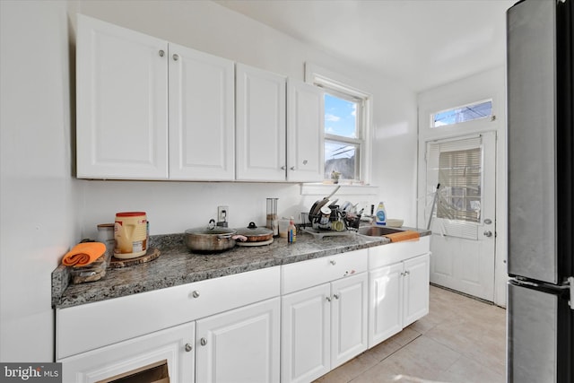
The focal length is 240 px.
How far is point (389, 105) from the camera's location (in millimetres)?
3180

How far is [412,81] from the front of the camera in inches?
126

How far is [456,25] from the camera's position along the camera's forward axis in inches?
82.6

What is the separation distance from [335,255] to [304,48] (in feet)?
6.48

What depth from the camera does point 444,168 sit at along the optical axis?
3270 mm

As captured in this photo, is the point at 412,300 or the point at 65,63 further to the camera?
the point at 412,300

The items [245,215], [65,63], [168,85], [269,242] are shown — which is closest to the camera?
[65,63]

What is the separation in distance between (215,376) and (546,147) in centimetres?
148

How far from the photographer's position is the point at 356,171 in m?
2.94

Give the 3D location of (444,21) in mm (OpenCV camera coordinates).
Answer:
(1332, -1442, 2043)

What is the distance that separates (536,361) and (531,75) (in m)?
0.55

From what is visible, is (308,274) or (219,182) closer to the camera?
(308,274)

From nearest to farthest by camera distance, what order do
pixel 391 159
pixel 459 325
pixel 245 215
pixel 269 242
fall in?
1. pixel 269 242
2. pixel 245 215
3. pixel 459 325
4. pixel 391 159

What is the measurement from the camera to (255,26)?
2.06m

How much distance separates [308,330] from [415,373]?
93 cm

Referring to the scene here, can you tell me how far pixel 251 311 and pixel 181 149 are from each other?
99 centimetres

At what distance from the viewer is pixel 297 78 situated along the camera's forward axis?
232cm

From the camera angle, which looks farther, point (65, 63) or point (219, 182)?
point (219, 182)

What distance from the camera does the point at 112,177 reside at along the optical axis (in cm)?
122

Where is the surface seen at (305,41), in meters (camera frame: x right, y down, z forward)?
(0.18, -1.45, 2.33)

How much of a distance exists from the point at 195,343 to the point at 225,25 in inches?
85.4

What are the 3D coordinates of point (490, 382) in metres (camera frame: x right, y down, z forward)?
(1.39, 1.30, 1.65)

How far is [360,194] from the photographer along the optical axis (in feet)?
9.26
